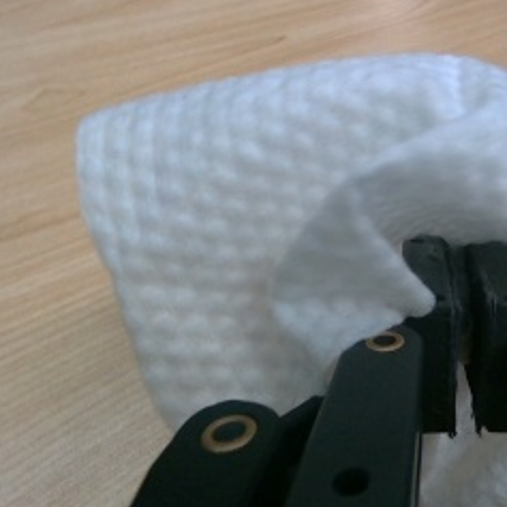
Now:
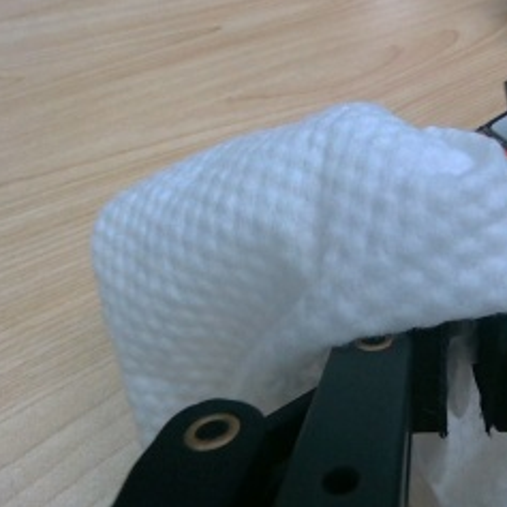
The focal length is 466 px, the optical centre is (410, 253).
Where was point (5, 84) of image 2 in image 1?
[67, 98]
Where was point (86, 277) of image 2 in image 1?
hidden
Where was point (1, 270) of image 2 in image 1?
[89, 315]
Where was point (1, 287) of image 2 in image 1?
[92, 335]
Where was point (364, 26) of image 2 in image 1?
[431, 39]
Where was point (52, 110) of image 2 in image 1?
hidden
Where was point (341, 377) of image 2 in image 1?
on the gripper
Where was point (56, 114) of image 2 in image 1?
hidden
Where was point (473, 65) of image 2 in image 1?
out of view
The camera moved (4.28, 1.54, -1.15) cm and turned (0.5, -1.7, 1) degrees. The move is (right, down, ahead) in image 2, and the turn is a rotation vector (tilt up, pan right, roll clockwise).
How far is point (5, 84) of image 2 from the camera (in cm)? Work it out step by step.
Match in image 1: (67, 98)
Lens distortion: small
Corrected for the turn = (67, 98) rotated by (-0.5, 1.7, -1) degrees = (86, 111)
Disparity in x = 86 - 5 = 81 px
Pixels from centre = 86 - 410 = -324 px
Depth = (focal length · move right - pixels from centre · move ahead) / disparity = (466 · 4.28 - (-324) · (-1.15)) / 81 = (1994.48 - 372.6) / 81 = 1621.88 / 81 = 20.0 cm
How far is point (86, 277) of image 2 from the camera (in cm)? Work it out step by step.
Match in image 1: hidden, so can't triangulate
Estimated depth ≈ 15.1 cm
